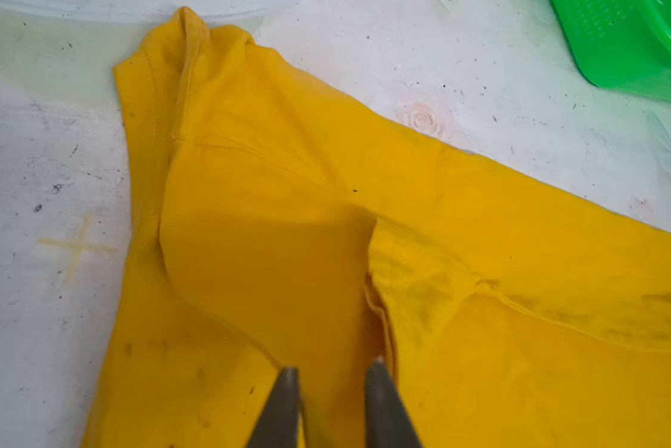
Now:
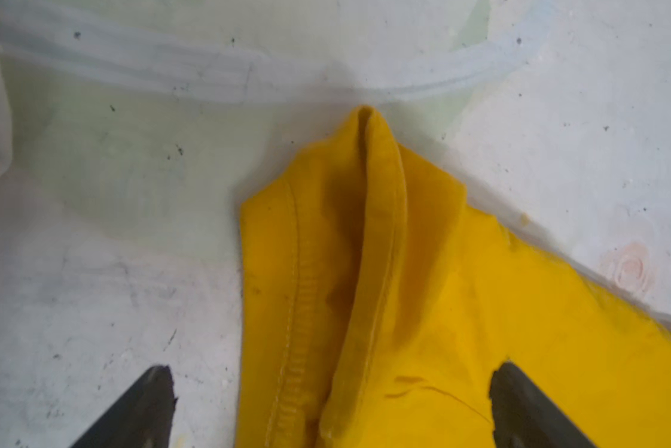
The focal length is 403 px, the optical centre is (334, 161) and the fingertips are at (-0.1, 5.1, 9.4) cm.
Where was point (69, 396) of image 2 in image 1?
[3, 182]
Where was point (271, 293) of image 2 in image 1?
[141, 114]
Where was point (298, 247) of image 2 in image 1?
[153, 81]
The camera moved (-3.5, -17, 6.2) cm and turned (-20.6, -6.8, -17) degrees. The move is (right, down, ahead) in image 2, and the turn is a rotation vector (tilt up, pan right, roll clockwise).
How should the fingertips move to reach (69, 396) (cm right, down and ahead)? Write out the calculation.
Same point in image 1: (3, 182)
Lens distortion: small
With the camera's turn undone = (3, 182) rotated by (20.6, 6.8, 17) degrees = (81, -54)
Parallax in y = -54 − 396 = -450 px
Pixels from centre = -54 − 161 = -215 px
Depth = (focal length × move down − pixels from centre × move ahead) / parallax = (403 × (-17) − (-215) × 6.2) / (-450) = (-6851 − (-1333)) / (-450) = -5518 / (-450) = 12.3 cm
Right of the camera ≈ -8.1 cm
Down from the camera ≈ 6.7 cm
From the fingertips = (right, down, depth) − fingertips = (-8.1, 6.7, 12.3) − (-0.1, 5.1, 9.4) = (-8.0, 1.6, 2.9) cm
Between the fingers? no
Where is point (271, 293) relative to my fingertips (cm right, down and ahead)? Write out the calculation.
Same point in image 1: (141, 114)
Lens distortion: small
With the camera's turn undone = (141, 114) rotated by (20.6, 6.8, 17) degrees = (221, -94)
Parallax in y = -94 − 293 = -387 px
Pixels from centre = -94 − 161 = -255 px
Depth = (focal length × move down − pixels from centre × move ahead) / parallax = (403 × (-17) − (-255) × 6.2) / (-387) = (-6851 − (-1581)) / (-387) = -5270 / (-387) = 13.6 cm
Right of the camera ≈ -2.1 cm
Down from the camera ≈ 4.2 cm
From the fingertips = (right, down, depth) − fingertips = (-2.1, 4.2, 13.6) − (-0.1, 5.1, 9.4) = (-2.0, -0.9, 4.2) cm
Between the fingers? no
